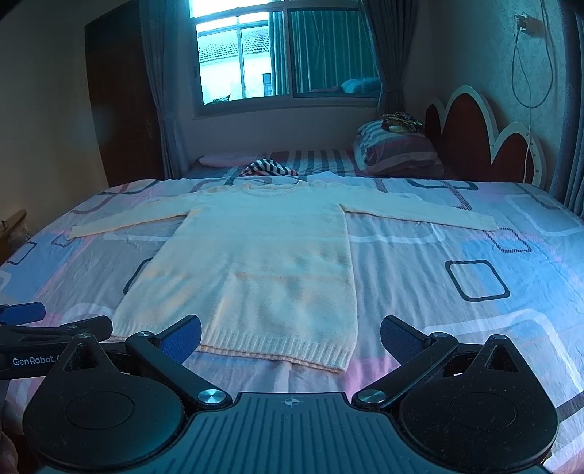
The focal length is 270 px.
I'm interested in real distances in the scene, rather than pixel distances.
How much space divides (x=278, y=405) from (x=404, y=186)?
773 millimetres

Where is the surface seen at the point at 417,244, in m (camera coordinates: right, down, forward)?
(0.240, -0.017, 0.479)

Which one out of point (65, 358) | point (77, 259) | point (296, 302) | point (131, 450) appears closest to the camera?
point (131, 450)

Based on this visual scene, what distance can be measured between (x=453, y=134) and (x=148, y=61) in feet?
7.836

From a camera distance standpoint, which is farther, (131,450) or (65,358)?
(65,358)

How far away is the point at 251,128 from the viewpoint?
207.0cm

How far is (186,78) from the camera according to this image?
188.0cm

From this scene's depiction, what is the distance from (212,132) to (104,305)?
2074mm

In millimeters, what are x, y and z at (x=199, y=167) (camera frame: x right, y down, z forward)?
(-710, -674, 1987)

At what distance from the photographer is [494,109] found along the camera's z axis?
1.000m

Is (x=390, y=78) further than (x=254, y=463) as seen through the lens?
Yes

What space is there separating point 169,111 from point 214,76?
51.6 cm

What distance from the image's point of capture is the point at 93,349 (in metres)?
0.066

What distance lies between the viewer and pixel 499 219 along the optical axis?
535 mm

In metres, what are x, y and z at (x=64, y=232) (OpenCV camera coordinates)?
(-0.670, -0.064, 0.606)

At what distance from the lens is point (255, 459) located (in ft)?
0.128

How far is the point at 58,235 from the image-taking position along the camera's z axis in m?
0.592

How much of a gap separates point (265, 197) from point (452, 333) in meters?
0.536

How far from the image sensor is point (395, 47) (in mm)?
1546

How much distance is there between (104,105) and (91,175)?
2.403 ft

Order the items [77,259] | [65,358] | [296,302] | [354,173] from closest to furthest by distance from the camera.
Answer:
[65,358] → [296,302] → [77,259] → [354,173]

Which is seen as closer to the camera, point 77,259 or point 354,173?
point 77,259

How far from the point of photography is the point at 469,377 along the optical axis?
2.21 inches
